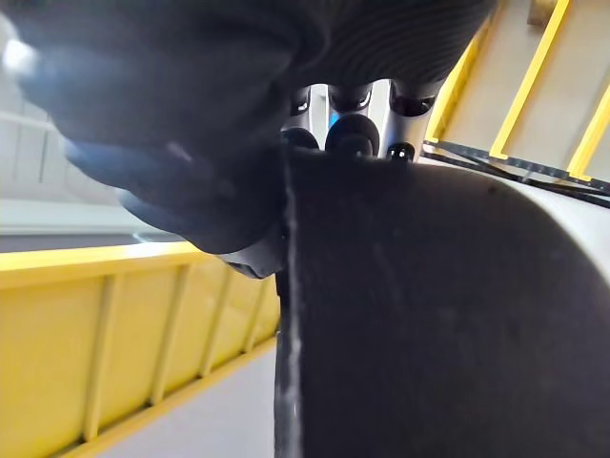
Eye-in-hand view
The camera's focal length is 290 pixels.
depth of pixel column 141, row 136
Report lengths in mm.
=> 48 millimetres
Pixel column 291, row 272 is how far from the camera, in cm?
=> 4.8 centimetres
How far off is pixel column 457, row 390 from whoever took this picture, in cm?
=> 3.9 centimetres
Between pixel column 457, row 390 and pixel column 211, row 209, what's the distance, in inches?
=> 2.3 inches
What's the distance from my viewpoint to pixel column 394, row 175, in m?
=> 0.064 metres
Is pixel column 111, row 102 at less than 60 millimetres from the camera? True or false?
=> true
